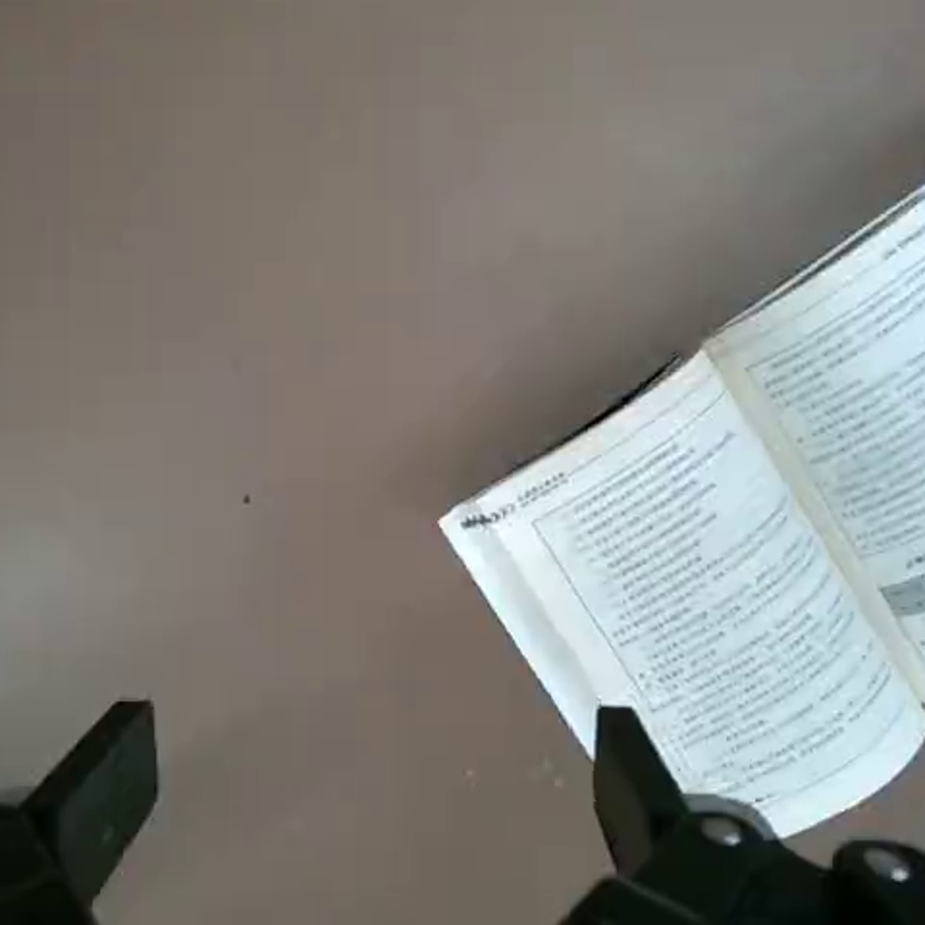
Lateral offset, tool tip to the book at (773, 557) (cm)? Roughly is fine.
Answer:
right 18cm
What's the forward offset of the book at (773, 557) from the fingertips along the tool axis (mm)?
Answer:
213mm
